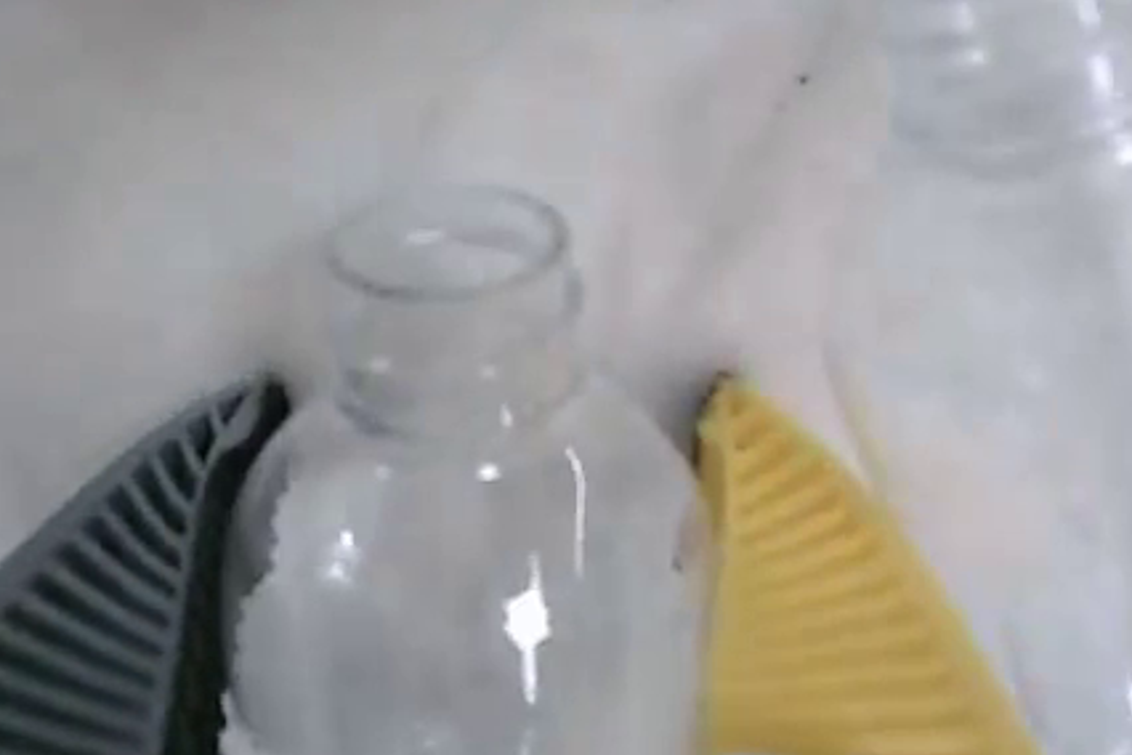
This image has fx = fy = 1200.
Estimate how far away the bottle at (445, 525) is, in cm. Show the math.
Actual size ≈ 5.1 cm
Endpoints: (235, 525), (697, 525)
Size in pixels = 697 - 235 = 462 px
Depth = focal length * actual size / size in pixels = 1200 * 5.1 / 462 = 13.2 cm
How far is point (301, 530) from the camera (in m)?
0.129
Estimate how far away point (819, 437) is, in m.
0.153
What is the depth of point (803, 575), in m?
0.116
